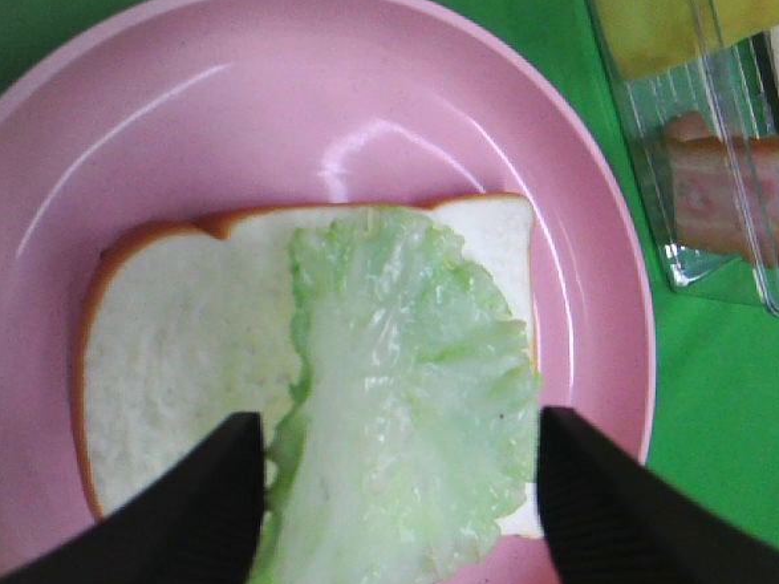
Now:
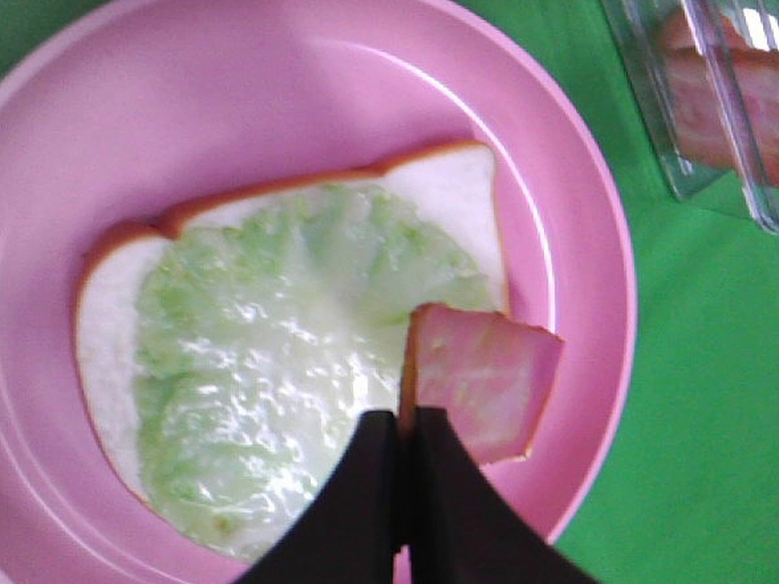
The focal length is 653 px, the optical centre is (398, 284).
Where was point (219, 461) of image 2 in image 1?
hidden
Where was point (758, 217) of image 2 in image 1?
[766, 298]
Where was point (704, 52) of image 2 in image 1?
[724, 138]
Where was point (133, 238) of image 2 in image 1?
[173, 233]
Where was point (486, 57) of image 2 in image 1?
[535, 113]
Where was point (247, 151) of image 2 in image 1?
[294, 170]
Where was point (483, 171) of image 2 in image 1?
[523, 222]
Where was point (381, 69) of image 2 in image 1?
[433, 112]
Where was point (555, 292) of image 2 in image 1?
[575, 360]
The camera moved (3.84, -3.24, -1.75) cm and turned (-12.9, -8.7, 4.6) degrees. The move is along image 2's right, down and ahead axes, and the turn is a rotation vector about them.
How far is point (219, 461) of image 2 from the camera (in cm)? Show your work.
Same point in image 1: hidden, so can't triangulate
Depth ≈ 19.0 cm
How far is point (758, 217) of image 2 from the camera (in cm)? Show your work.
Same point in image 1: (766, 298)
Lens distortion: small
Without the rotation = (766, 298) rotated by (12.9, 8.7, -4.6) degrees = (917, 104)
Disparity in x = 917 - 758 = 159 px
Pixels from centre = 917 - 398 = 519 px
Depth = (focal length × move right - pixels from centre × move ahead) / disparity = (653 × 3.84 - 519 × (-1.75)) / 159 = (2507.52 - (-908.25)) / 159 = 3415.77 / 159 = 21.5 cm
